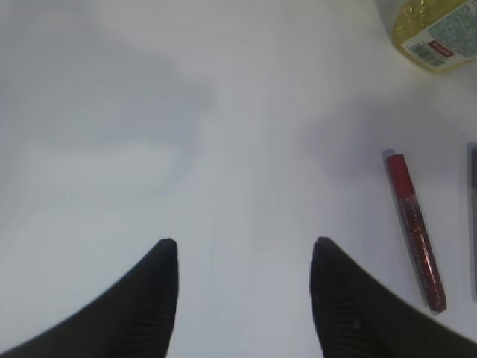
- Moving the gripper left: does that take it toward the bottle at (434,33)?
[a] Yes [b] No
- [b] No
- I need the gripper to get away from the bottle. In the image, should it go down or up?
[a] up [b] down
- [b] down
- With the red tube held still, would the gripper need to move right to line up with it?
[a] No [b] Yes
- [b] Yes
